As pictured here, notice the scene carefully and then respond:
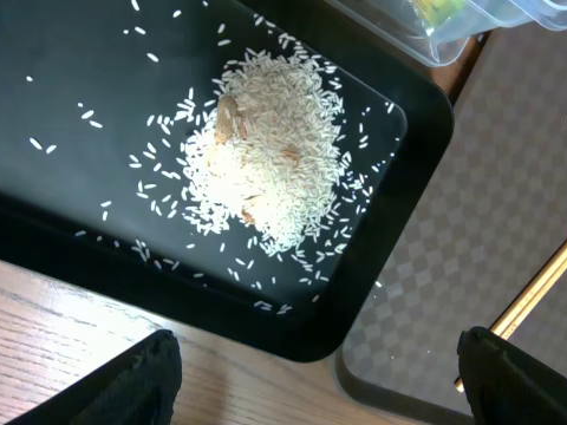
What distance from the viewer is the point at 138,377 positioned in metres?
0.08

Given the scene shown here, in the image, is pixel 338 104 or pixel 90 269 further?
pixel 338 104

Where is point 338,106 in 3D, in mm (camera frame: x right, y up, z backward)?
(37, 69, -249)

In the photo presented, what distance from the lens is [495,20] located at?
0.622 ft

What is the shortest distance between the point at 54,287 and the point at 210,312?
0.309ft

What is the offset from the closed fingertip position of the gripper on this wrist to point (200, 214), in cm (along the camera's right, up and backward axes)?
(-5.9, 3.3, -15.2)

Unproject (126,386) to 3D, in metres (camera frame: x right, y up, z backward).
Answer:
(-0.030, -0.034, -0.077)

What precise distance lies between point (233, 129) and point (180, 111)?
0.105 feet

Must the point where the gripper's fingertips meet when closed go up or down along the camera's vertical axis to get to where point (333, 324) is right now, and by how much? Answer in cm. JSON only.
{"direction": "down", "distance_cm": 4.2}

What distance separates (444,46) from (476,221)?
5.14 inches

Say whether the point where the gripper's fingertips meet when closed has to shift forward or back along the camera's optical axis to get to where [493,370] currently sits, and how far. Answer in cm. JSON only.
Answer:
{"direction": "back", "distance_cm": 1.9}

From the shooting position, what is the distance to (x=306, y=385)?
28.9cm

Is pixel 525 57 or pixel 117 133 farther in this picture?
pixel 525 57

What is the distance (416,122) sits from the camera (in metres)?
0.25

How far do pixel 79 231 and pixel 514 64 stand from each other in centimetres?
31.3

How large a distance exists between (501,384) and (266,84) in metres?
0.21

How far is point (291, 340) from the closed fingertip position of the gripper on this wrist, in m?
0.17

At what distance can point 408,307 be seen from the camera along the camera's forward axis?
288 millimetres

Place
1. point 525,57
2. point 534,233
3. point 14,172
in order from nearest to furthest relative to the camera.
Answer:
point 14,172, point 525,57, point 534,233

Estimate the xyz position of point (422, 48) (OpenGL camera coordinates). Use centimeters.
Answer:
(9.1, 10.7, -24.4)

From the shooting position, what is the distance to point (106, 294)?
20.9 centimetres

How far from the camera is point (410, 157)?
255mm

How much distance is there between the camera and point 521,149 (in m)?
0.28

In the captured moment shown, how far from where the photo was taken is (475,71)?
0.26m

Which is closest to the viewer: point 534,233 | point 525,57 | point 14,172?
point 14,172

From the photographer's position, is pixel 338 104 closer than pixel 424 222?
Yes

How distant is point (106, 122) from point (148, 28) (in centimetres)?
5.8
